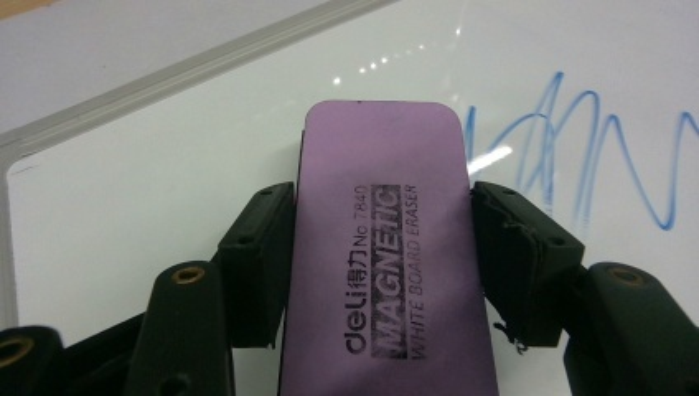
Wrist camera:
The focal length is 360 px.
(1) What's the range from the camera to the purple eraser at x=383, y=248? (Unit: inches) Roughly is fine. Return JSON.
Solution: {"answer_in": 3}
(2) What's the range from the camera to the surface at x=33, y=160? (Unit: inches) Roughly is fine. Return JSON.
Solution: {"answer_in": 6}
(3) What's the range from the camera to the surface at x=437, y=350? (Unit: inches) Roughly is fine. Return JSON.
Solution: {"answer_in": 3}
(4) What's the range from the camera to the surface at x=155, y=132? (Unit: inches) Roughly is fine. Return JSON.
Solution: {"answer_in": 6}
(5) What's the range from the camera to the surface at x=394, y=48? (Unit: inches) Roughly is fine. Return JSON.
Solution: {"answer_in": 7}
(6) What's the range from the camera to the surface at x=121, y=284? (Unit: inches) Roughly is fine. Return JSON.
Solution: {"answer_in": 5}
